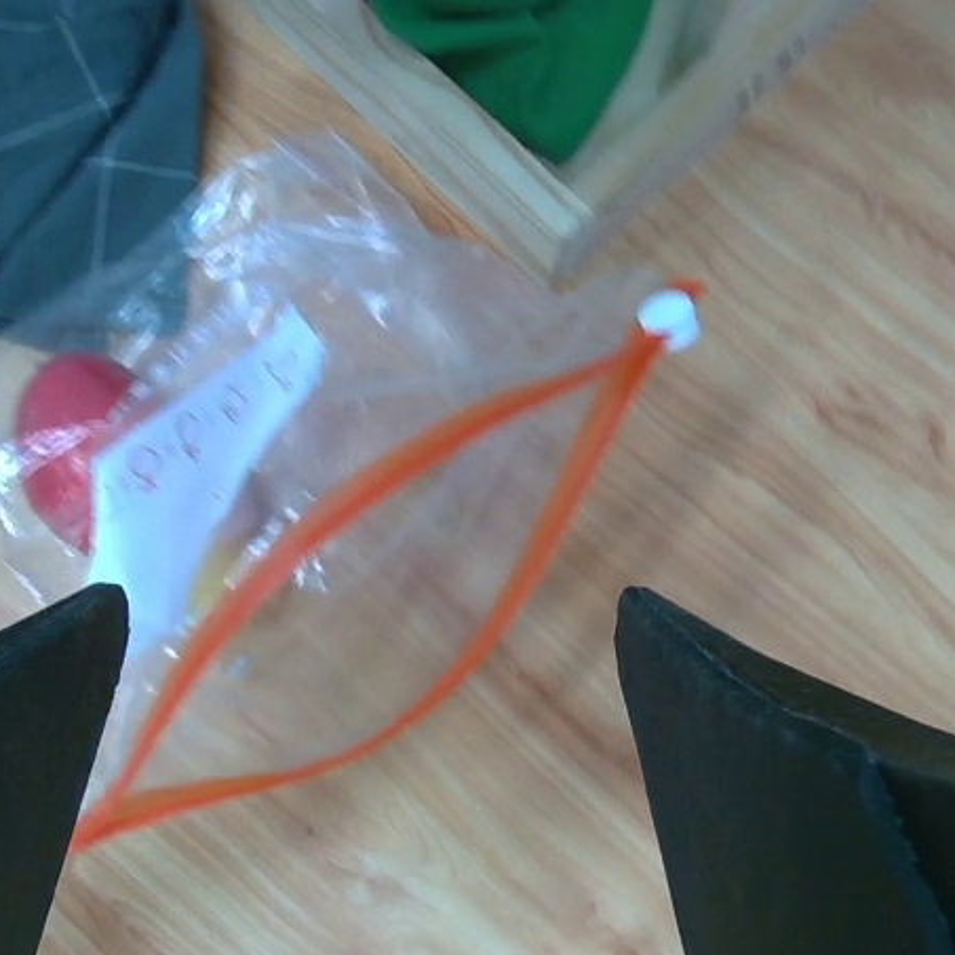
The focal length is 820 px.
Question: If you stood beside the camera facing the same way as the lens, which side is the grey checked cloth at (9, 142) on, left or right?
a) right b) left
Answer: b

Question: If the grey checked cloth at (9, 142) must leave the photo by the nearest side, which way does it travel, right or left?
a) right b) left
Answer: b

